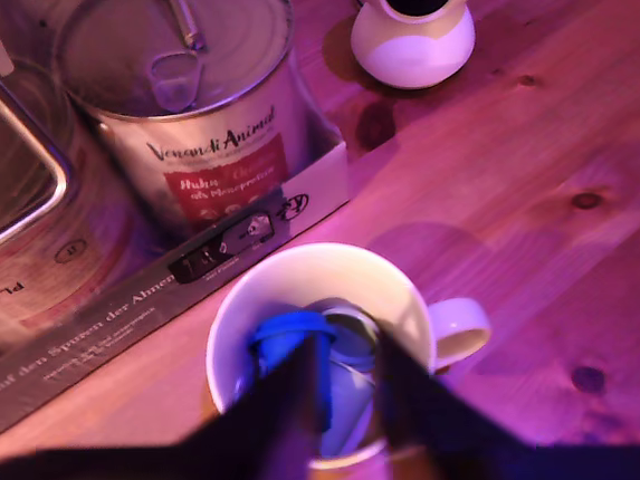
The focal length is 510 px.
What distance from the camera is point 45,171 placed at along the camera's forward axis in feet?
0.562

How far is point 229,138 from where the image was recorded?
20.4cm

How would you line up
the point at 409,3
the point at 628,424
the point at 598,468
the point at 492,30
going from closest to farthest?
1. the point at 598,468
2. the point at 628,424
3. the point at 409,3
4. the point at 492,30

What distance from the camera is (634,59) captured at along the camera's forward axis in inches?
13.45

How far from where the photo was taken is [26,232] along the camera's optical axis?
0.566ft

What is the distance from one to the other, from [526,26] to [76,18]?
298mm

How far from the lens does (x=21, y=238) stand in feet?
0.569

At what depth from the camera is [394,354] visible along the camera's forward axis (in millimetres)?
115

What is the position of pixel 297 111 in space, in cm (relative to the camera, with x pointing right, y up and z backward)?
(-1.0, 6.0, -23.3)

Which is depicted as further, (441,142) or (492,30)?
(492,30)

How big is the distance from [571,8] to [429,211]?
210mm

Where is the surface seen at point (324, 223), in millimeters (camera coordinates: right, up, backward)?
(3, 9, -294)

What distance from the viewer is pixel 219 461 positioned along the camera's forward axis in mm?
60

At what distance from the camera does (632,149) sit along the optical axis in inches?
12.04

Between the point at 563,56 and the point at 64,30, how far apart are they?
1.008 feet

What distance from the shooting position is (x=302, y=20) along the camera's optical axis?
0.384 m

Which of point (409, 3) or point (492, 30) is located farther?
point (492, 30)

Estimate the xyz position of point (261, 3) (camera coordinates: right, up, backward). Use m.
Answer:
(-0.025, 0.101, -0.215)

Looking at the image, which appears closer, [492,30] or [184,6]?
[184,6]

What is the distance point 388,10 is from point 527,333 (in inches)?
7.63

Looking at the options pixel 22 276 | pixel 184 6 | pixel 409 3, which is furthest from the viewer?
pixel 409 3

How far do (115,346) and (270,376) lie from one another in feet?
0.575

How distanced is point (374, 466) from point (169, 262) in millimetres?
131
